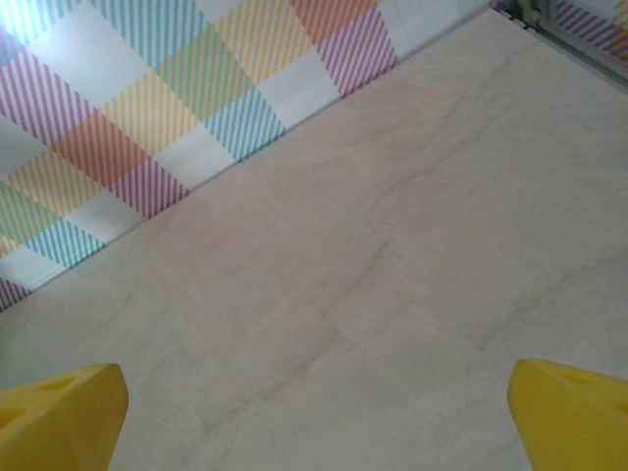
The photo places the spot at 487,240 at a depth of 32.1 cm.
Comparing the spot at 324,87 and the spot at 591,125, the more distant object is the spot at 324,87.
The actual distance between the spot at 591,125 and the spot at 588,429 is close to 35.3 cm.
